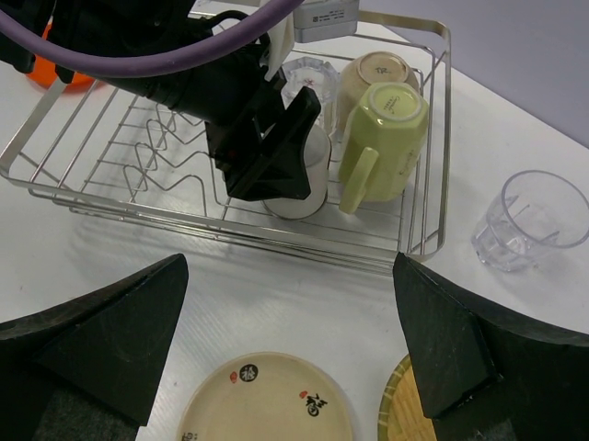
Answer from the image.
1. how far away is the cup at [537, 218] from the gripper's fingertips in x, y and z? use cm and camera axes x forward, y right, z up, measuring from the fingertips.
(24.9, 26.7, 1.9)
